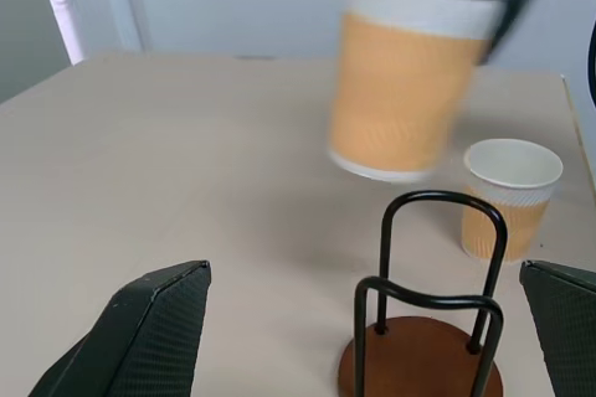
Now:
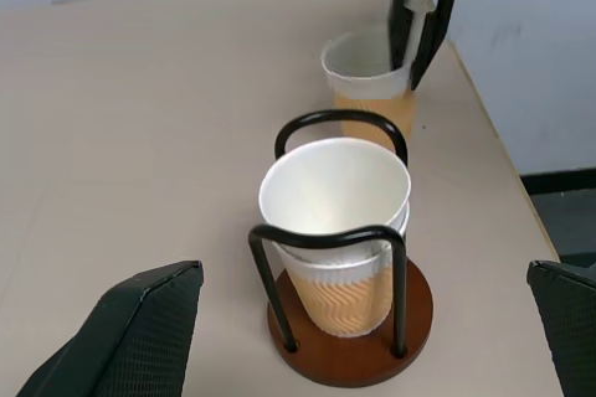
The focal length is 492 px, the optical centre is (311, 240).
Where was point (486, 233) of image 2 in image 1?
hidden
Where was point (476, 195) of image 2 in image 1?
hidden
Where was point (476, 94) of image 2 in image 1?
out of view
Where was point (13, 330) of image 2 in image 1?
hidden
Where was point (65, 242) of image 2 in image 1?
[183, 248]
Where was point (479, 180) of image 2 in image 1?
hidden
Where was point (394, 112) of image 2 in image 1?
[517, 221]
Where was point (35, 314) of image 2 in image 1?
hidden
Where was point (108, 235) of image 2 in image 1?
[221, 253]
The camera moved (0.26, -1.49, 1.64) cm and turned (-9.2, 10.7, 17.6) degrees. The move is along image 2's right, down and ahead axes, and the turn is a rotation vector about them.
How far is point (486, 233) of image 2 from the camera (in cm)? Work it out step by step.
Same point in image 1: hidden, so can't triangulate
Depth: about 33.8 cm
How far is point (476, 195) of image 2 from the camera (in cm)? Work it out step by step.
Same point in image 1: hidden, so can't triangulate
Depth: about 36.0 cm
